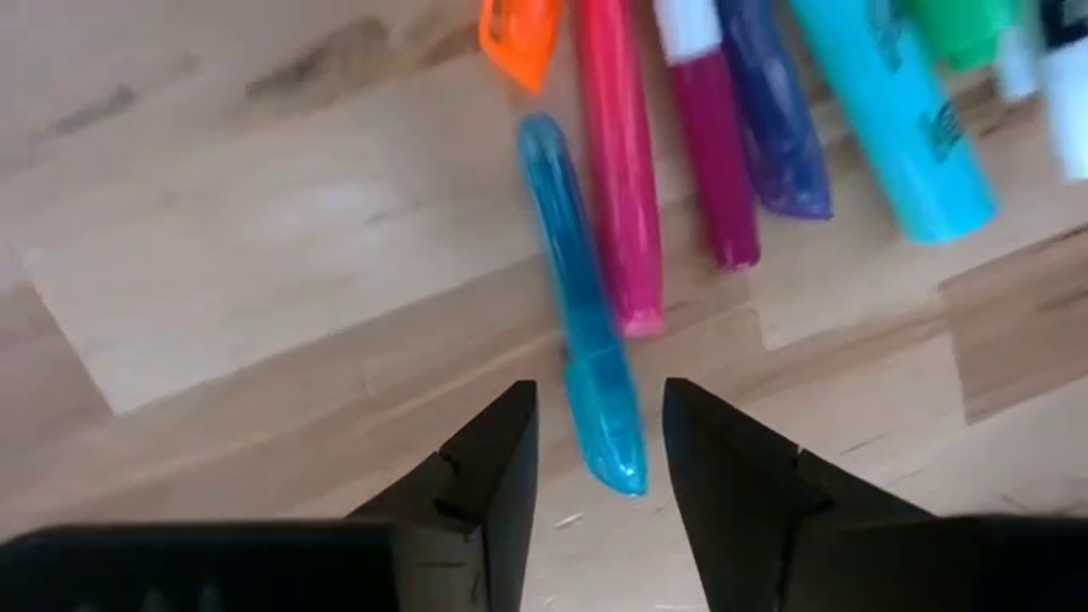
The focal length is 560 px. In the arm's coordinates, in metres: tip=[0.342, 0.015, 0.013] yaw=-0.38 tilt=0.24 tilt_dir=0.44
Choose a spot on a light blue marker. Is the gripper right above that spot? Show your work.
Light blue marker: at (582, 301)
Where the gripper would land: (588, 377)
Offset right in the picture ≈ -0.002 m
Offset up in the picture ≈ 0.018 m
Picture right, in the arm's axes = (cos(yaw), sin(yaw)) = (cos(-0.38), sin(-0.38)) = (0.929, -0.371)
Picture up, in the arm's axes = (-sin(yaw), cos(yaw)) = (0.371, 0.929)
Move = offset right × picture right + offset up × picture up = -0.002 × (0.929, -0.371) + 0.018 × (0.371, 0.929) = (0.005, 0.017) m
New position = tip + move = (0.342, 0.015) + (0.005, 0.017) = (0.347, 0.032) m
Length of the move = √(0.005² + 0.017²) = 0.018 m
Lined up (within 0.02 m)? 0.018 < 0.02, so yes
